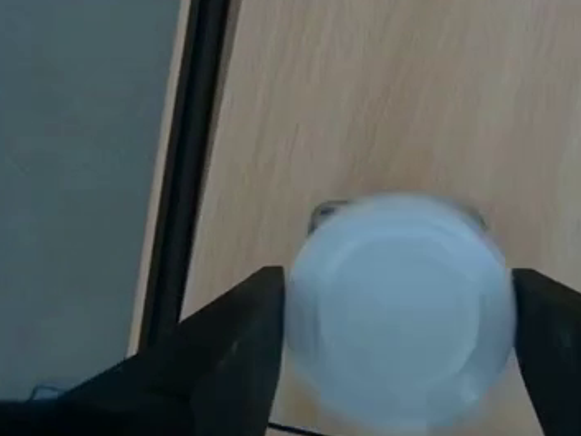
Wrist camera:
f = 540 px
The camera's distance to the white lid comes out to 9.9 cm.
